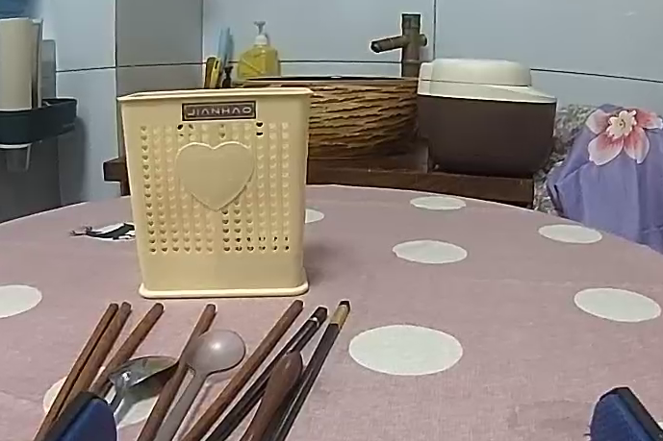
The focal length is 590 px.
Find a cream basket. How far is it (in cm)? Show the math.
Position in the image: (214, 163)
Endpoints: (131, 195), (304, 190)
Span in the image = √((304 - 131)² + (195 - 190)²) = 173 px
Real span ≈ 13.0 cm
Distance = focal length · real span / span in the image = 590 · 13.0 / 173 = 44.3 cm
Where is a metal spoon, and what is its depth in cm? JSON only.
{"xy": [218, 354], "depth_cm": 33.6}
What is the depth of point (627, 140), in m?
0.88
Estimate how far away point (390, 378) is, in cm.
33.7
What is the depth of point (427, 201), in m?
0.77
